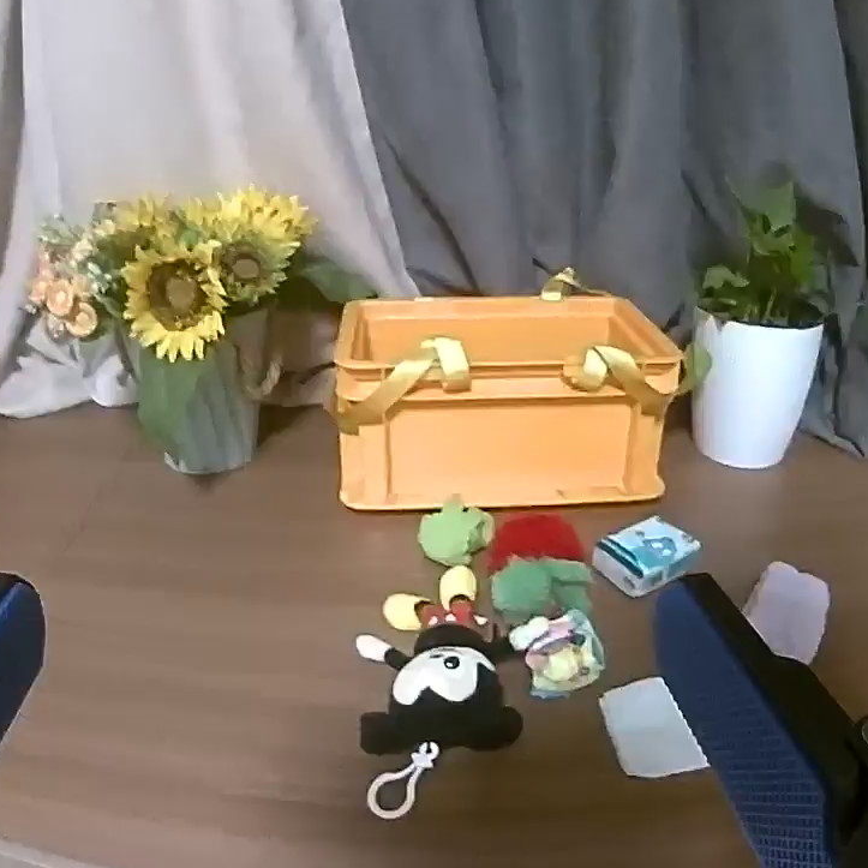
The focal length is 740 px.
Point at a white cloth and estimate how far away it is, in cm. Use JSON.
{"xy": [648, 726], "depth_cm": 38.2}
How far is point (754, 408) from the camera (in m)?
0.637
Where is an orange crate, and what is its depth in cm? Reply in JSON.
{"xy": [498, 406], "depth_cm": 59.7}
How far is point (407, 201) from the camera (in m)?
0.827
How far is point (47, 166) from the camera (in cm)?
76.0
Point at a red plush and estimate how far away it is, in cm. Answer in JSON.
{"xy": [538, 538], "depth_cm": 49.0}
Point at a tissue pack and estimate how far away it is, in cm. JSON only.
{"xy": [652, 556], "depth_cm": 50.9}
